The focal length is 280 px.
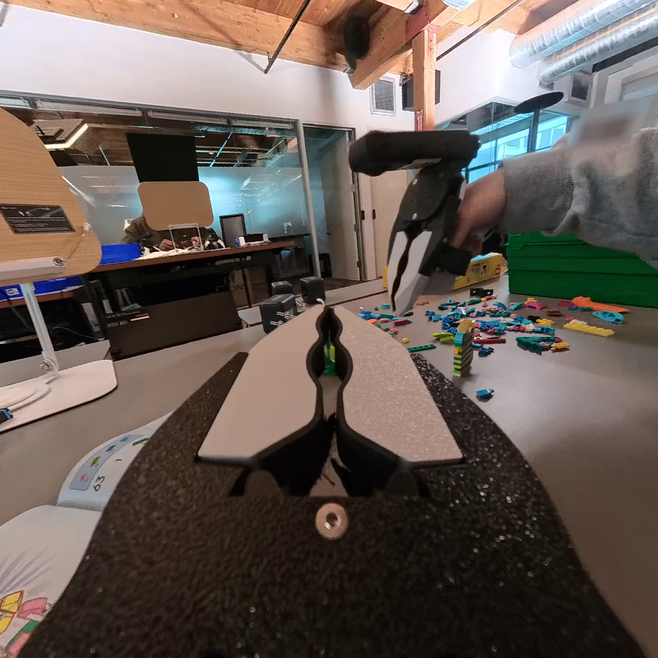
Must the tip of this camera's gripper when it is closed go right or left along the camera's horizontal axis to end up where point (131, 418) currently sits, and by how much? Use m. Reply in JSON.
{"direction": "left", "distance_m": 0.210}

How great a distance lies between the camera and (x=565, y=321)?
0.412 meters

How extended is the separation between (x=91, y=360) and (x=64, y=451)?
29.2 centimetres

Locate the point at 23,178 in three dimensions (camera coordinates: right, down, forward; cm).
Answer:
(-41.4, -20.4, 37.4)

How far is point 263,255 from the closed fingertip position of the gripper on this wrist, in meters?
1.807

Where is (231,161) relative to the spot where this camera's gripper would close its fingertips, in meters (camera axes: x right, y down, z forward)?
(-1.277, -2.178, 3.471)

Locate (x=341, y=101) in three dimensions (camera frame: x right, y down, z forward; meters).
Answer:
(0.185, -3.365, 4.085)

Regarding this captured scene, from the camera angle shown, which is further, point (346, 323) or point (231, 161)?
point (231, 161)

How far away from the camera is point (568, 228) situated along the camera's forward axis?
10.28 inches

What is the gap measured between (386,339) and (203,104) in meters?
4.364

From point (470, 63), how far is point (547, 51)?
0.917 m

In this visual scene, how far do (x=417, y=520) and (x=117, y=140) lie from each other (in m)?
4.424

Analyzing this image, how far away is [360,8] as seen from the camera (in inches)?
132.83

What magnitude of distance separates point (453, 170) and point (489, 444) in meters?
0.265

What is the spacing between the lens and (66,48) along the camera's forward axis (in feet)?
8.556

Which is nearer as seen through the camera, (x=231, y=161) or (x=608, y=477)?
(x=608, y=477)

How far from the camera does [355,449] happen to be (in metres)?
0.070

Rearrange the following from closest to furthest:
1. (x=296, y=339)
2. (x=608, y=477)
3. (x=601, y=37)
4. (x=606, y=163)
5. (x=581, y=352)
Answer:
(x=296, y=339)
(x=608, y=477)
(x=606, y=163)
(x=581, y=352)
(x=601, y=37)

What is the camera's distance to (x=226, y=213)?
3.673 meters

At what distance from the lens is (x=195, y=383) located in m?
0.354

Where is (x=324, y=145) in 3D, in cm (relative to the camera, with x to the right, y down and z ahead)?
(-7.5, -296.6, 446.2)

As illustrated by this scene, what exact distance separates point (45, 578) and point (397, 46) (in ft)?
16.043

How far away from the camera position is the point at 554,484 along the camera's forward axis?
169 millimetres

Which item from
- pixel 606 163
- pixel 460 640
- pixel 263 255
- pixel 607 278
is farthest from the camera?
pixel 263 255

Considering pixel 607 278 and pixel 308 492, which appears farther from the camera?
pixel 607 278

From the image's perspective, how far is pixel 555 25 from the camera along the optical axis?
3.356 m

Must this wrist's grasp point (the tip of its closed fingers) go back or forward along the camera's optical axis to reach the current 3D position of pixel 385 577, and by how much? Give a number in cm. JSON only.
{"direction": "back", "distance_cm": 10.1}
